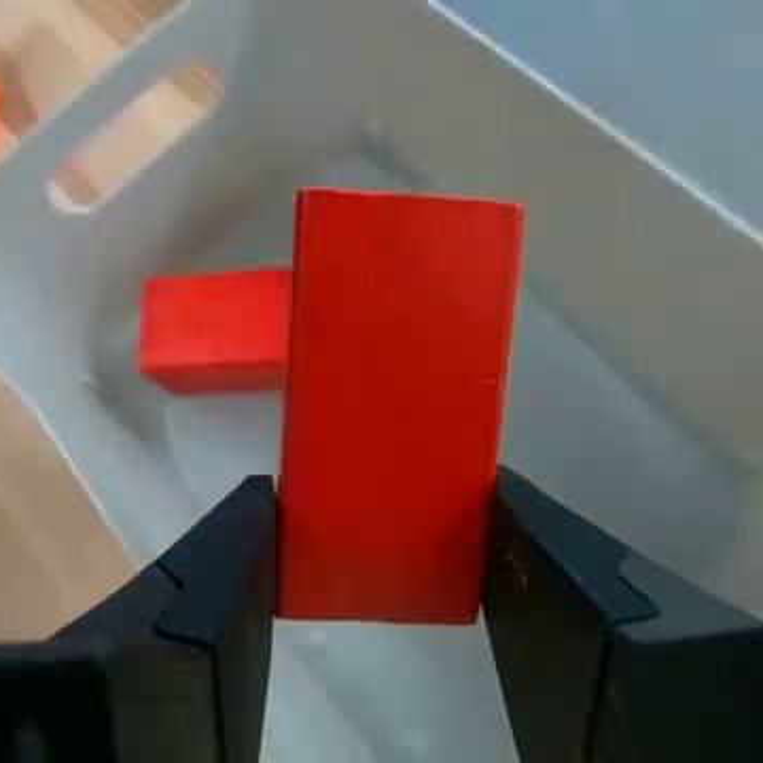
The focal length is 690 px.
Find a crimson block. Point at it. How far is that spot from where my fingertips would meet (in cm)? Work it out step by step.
Where the fingertips would meet: at (371, 501), depth ≈ 10.9 cm
Crimson block: at (399, 363), depth ≈ 9.1 cm
Forward = object depth - fingertip depth = 9.1 - 10.9 = -1.8 cm
Right of the fingertips ≈ 0.2 cm
Down from the fingertips ≈ -2.1 cm
Total distance = √(forward² + right² + down²) = √((-1.8)² + 0.2² + (-2.1)²) = 2.8 cm
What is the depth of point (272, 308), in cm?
19.6
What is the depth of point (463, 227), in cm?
9.0
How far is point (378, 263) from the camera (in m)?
0.091
